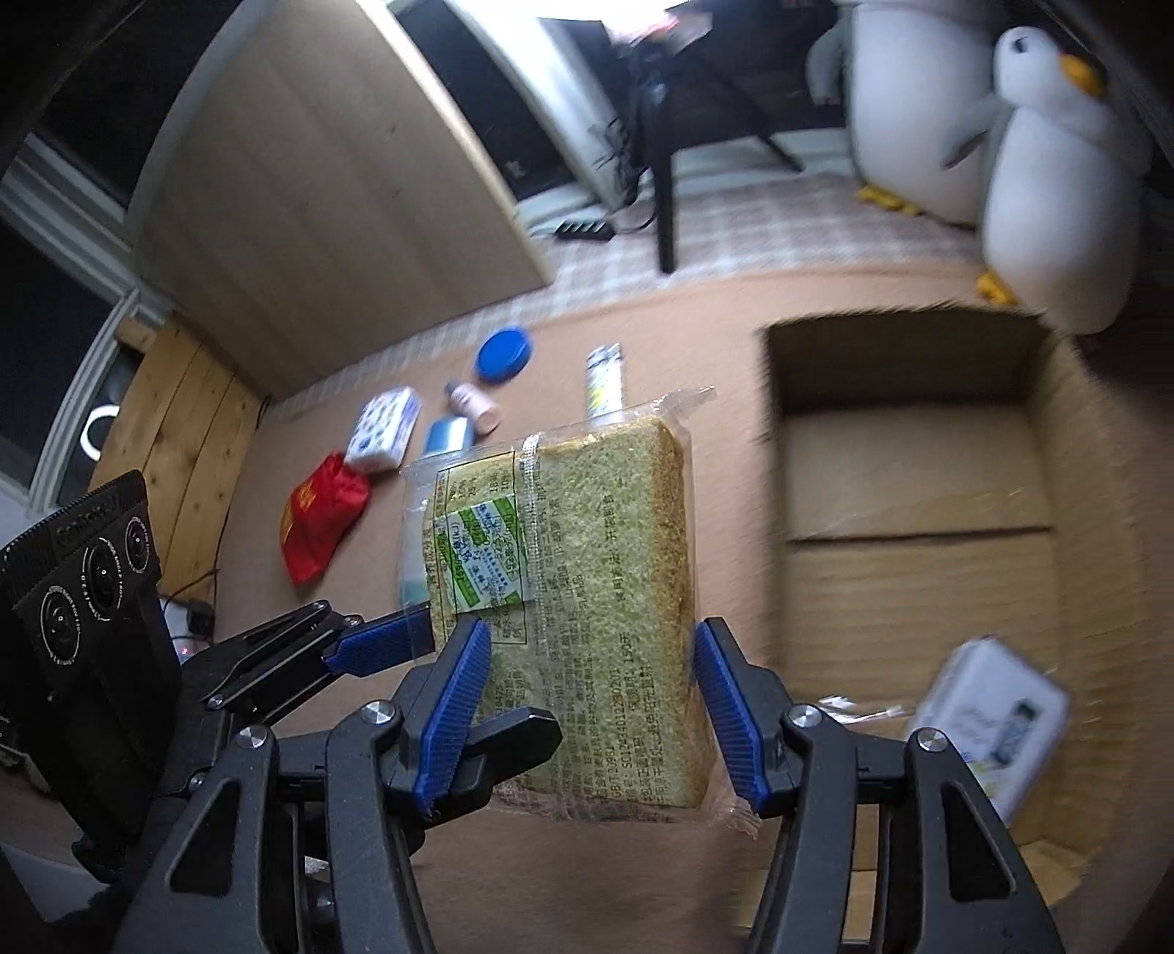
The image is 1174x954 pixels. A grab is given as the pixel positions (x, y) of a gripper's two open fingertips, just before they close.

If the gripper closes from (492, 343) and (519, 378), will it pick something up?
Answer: Yes

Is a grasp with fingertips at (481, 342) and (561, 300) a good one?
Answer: No

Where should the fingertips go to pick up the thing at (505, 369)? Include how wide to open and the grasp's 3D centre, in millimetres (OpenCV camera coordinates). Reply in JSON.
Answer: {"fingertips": [[471, 362], [547, 358]], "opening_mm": 88, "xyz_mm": [-69, -124, 361]}

